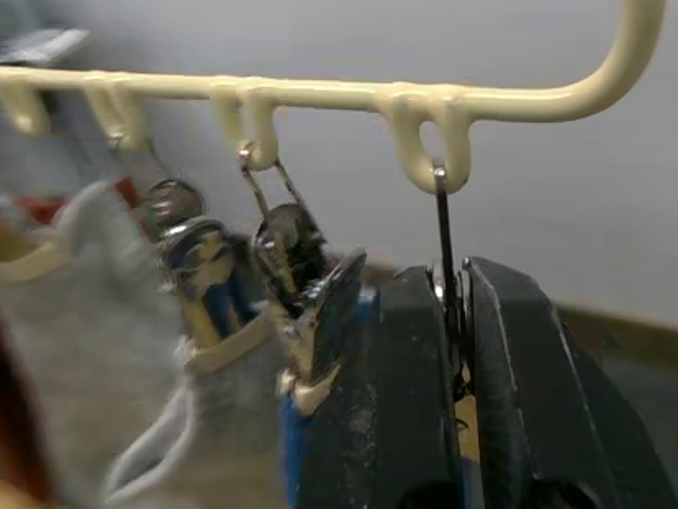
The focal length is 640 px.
<question>Report the depth value at point column 403, row 120. (in inches) Just the number.</question>
<answer>4.5</answer>
<question>Judging from the image, how far is point column 516, row 290 from point column 424, row 102 in inches? Just the number.</question>
<answer>1.6</answer>
<question>Of point column 511, row 432 and point column 403, row 125, which one is farther from the camera?</question>
<answer>point column 403, row 125</answer>
<question>Point column 424, row 102 and point column 516, row 290: which one is nearer to the camera?</question>
<answer>point column 516, row 290</answer>
<question>does the camera sit more than 4.5 in from point column 357, row 375</question>
<answer>nope</answer>
<question>Find the depth of point column 462, row 308. (in inches) Just the number.</question>
<answer>3.7</answer>
